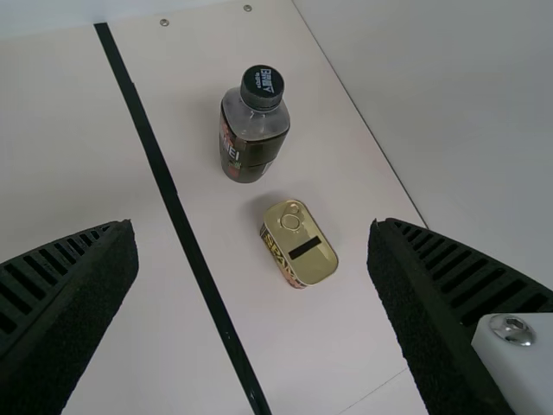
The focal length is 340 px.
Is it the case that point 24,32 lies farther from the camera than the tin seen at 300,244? Yes
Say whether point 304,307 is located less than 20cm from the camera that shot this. No
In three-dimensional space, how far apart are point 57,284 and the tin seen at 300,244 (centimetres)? 32.0cm
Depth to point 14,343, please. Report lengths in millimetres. 63mm
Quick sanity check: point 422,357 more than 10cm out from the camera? No
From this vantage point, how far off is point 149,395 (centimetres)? 34.5cm
